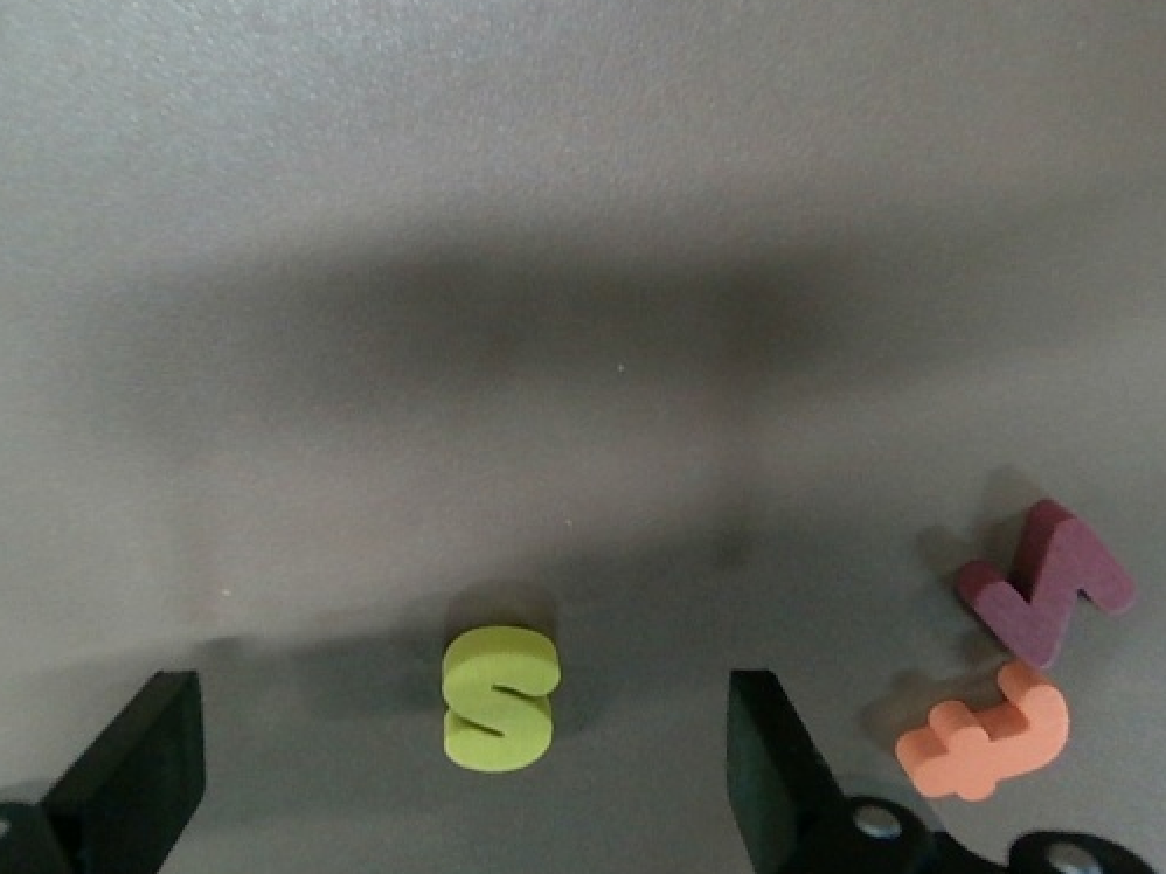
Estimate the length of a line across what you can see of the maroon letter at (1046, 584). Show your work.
True size ~ 2.5 cm
Endpoints: (991, 632), (1098, 541)
Size in pixels = sqrt((1098 - 991)**2 + (632 - 541)**2) = 140 px
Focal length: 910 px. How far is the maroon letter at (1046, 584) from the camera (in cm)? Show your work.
Distance = focal length * true size / size in pixels = 910 * 2.5 / 140 = 16.2 cm
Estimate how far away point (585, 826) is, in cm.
17.5
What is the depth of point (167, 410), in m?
0.149
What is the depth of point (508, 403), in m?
0.152
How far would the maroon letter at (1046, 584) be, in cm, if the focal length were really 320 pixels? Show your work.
Distance = focal length * true size / size in pixels = 320 * 2.5 / 140 = 5.7 cm
